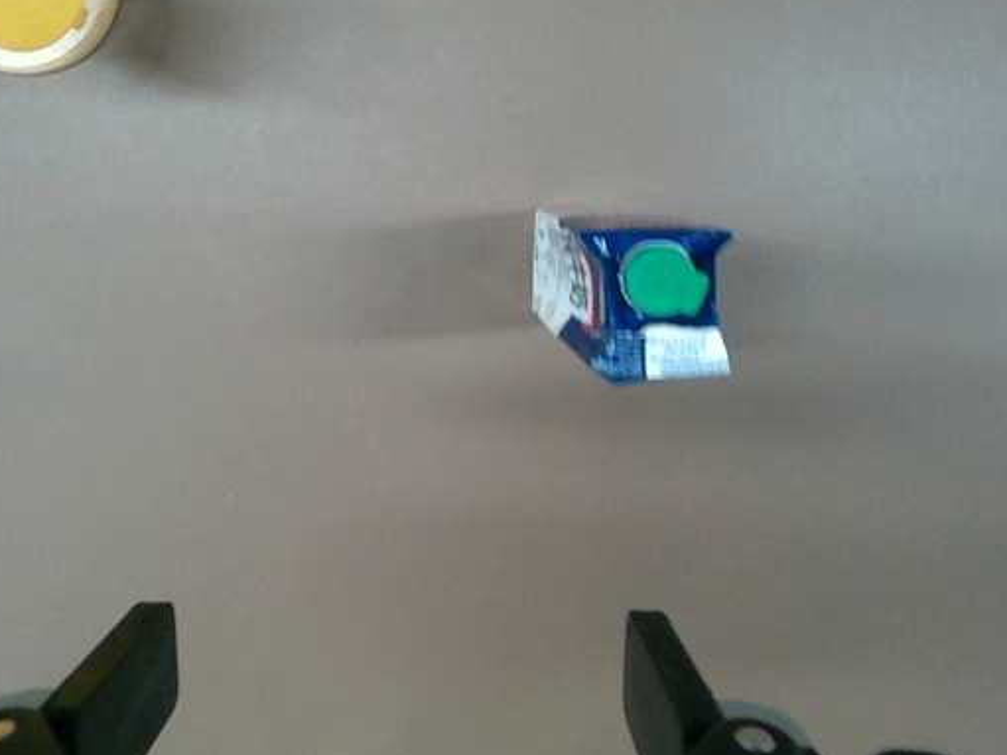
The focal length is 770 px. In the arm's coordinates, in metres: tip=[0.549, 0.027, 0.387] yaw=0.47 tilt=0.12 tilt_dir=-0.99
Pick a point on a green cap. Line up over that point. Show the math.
Green cap: at (665, 286)
Where the gripper would land: (428, 339)
Gap right in the image ≈ 0.111 m
Gap up in the image ≈ 0.057 m
Image right, in the arm's axes = (cos(yaw), sin(yaw)) = (cos(0.47), sin(0.47)) = (0.892, 0.453)
Image up, in the arm's axes = (-sin(yaw), cos(yaw)) = (-0.453, 0.892)
Move = gap right × image right + gap up × image up = 0.111 × (0.892, 0.453) + 0.057 × (-0.453, 0.892) = (0.073, 0.101) m
Target = tip + move = (0.549, 0.027) + (0.073, 0.101) = (0.622, 0.128) m
Length of the move = √(0.073² + 0.101²) = 0.125 m
Lined up before moving (within 0.02 m)? 0.125 ≥ 0.02, so no
